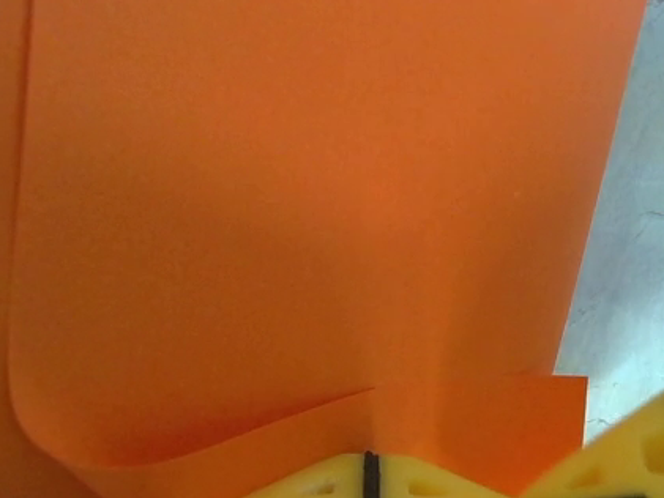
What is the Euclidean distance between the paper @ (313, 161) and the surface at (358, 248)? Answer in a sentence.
They're about 1.4 cm apart.

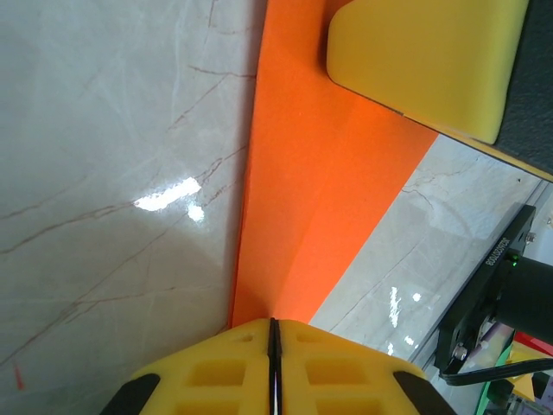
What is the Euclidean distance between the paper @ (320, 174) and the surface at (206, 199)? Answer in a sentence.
They're about 3.5 cm apart.

